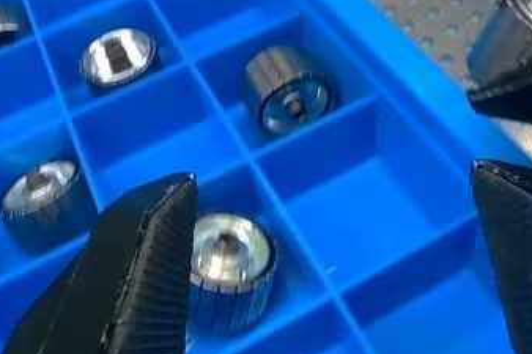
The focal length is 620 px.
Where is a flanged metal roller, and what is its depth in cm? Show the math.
Pixel: (233, 263)
Opposite edges: (233, 214), (233, 332)
Apparent span = 332 - 214 = 118 px
Real span ~ 3.7 cm
Depth = focal length * real span / apparent span = 620 * 3.7 / 118 = 19.4 cm
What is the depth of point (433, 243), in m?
0.18
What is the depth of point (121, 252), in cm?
7.6
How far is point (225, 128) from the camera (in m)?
0.23
